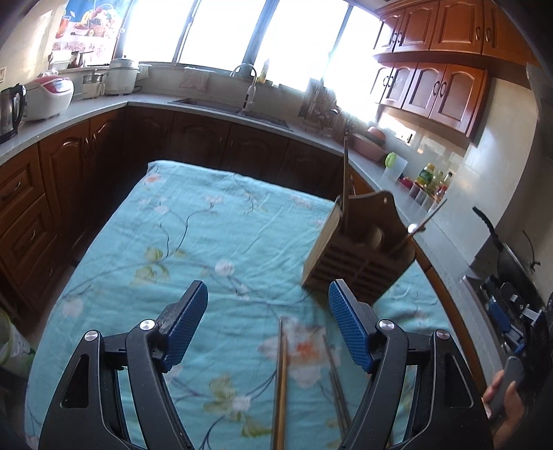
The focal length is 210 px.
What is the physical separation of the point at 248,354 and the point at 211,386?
6.1 cm

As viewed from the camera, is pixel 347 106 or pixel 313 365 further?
pixel 347 106

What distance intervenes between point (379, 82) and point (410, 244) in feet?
5.63

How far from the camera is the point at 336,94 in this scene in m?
1.37

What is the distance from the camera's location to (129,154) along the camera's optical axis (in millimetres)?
1138

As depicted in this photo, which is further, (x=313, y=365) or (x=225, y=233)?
(x=225, y=233)

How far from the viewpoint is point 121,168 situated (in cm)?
118.3

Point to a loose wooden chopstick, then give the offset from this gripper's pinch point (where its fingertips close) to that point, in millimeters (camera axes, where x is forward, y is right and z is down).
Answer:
(280, 377), offset (75, 17, 142)

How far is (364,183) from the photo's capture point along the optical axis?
969 mm

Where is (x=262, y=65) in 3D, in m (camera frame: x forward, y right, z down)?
(1.338, -0.032, -1.275)

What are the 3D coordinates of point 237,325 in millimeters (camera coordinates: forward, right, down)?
(249, -36, 125)

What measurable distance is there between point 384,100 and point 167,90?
1713 millimetres

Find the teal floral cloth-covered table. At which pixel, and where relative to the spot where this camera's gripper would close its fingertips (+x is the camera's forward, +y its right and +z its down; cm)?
(194, 242), offset (20.7, -11.8, -1.0)

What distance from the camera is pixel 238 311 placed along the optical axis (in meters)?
0.27

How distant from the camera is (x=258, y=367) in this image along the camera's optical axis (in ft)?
0.69

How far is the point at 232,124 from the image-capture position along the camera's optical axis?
1109 millimetres

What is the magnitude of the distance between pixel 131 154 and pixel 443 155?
6.629 feet

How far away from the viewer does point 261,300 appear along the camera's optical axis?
29.2 cm

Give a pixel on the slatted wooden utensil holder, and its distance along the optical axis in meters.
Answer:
(359, 249), 0.276 meters

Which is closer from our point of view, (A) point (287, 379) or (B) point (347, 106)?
(A) point (287, 379)
